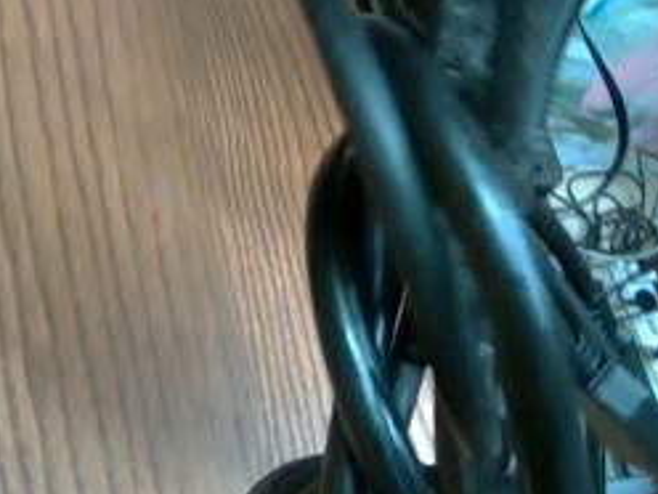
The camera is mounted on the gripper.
Query: What's the camera depth reading for the spot at <346, 343>? Measure in mm. A rough figure will do.
Result: 80 mm
Query: I'd like the distance from the camera to the spot at <51, 354>. Measure in mm. A rough figure will do.
Result: 291 mm
Query: Tell me the distance from the camera to the spot at <388, 399>. Measure in mm. A rough figure will do.
Result: 81 mm
Query: Could you estimate how far the spot at <173, 301> is from the camera? Measure in mm. A rough figure will do.
Result: 319 mm
Query: In this picture, how far from the camera is the spot at <147, 102>? Measure in mm. A rough figure will do.
Result: 359 mm
